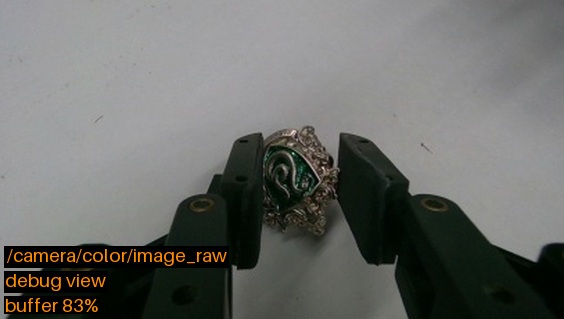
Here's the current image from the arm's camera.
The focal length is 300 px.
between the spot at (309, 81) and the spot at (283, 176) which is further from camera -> The spot at (309, 81) is further away.
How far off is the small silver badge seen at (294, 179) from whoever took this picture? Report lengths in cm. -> I'd say 9.4 cm.
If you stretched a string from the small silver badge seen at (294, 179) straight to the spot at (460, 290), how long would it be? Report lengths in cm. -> Around 5.4 cm, point to point.
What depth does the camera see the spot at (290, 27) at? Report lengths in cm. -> The depth is 15.5 cm.
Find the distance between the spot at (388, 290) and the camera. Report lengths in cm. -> It's roughly 10.1 cm from the lens.
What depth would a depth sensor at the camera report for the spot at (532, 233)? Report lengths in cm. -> Approximately 11.2 cm.
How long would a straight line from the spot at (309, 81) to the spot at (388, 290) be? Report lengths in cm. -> Around 9.2 cm, point to point.
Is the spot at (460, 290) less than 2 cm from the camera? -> No.
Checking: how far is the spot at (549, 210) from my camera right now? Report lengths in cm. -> Maybe 11.7 cm.
